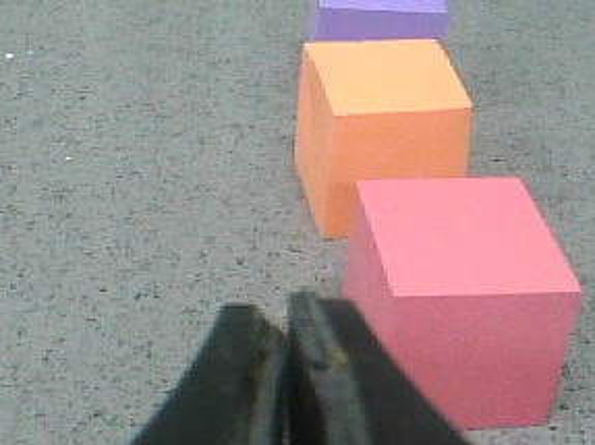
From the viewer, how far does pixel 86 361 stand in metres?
0.359

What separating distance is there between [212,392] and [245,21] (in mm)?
495

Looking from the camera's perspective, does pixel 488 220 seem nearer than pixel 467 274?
No

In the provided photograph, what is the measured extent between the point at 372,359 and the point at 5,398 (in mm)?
265

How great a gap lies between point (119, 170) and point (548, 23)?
0.288 metres

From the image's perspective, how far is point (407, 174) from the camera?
41.0 cm

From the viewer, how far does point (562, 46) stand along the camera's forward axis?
57.8 centimetres

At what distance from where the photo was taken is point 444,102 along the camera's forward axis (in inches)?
15.64

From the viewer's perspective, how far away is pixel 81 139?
0.468 m

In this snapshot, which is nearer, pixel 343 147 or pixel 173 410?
pixel 173 410

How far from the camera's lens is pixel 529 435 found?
347mm

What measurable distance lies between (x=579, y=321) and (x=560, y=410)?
0.160ft

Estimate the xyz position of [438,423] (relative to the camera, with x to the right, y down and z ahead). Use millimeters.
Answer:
(12, 17, 91)

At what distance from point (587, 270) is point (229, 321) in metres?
0.330

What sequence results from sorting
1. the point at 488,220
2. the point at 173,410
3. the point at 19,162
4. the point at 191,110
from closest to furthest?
the point at 173,410
the point at 488,220
the point at 19,162
the point at 191,110

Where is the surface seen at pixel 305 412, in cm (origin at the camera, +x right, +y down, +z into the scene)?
(0.1, 1.9, 10.5)

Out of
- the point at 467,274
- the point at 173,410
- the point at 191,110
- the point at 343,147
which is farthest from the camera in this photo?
the point at 191,110

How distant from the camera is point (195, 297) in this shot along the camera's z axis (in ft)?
1.275

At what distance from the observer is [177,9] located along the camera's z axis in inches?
22.95

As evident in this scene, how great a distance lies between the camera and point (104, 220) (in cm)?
42.2

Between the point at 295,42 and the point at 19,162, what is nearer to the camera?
the point at 19,162

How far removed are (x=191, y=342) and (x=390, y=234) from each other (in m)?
0.088

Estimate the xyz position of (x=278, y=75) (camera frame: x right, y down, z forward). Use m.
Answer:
(-0.010, -0.077, 0.528)
